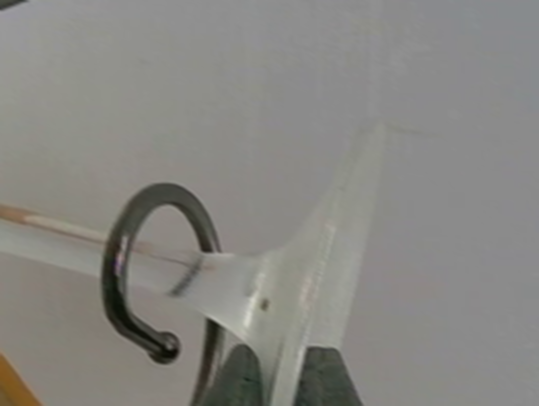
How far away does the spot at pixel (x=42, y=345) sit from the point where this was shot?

Depth: 20.5 inches.

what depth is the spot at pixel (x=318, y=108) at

Approximately 16.3 inches.

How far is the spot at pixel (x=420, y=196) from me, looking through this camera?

Roughly 16.0 inches from the viewpoint.

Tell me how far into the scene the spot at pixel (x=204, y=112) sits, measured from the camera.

Somewhere near 17.1 inches.

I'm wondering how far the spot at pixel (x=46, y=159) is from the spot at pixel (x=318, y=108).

Roughly 6.6 inches.

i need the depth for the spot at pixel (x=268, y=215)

Looks like 17.3 inches.

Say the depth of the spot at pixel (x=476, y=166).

Its depth is about 15.4 inches.

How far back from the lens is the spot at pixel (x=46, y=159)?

The depth is 18.8 inches.

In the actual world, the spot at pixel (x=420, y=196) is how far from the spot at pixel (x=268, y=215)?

I'd say 3.3 inches.

